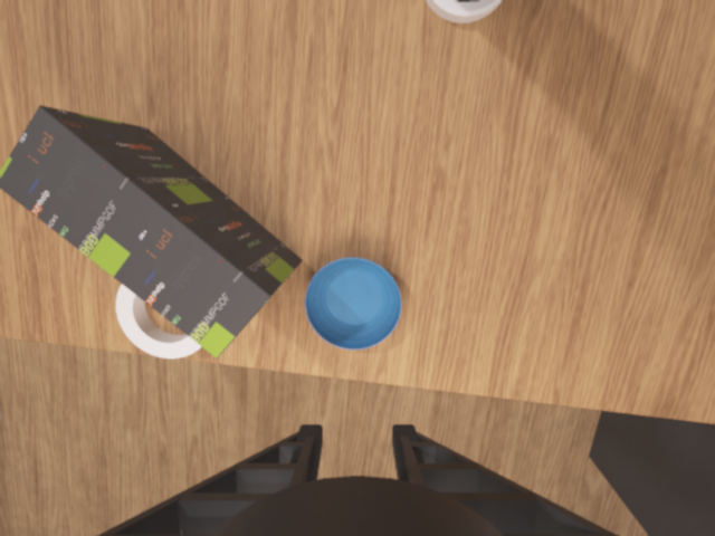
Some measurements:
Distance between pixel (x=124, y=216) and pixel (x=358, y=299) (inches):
10
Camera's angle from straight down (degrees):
14
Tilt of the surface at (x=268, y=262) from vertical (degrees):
0
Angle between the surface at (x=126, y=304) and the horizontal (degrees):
2
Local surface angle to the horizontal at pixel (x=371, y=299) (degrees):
0
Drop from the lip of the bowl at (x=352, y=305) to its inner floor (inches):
1
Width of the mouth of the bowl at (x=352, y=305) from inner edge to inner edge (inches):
4
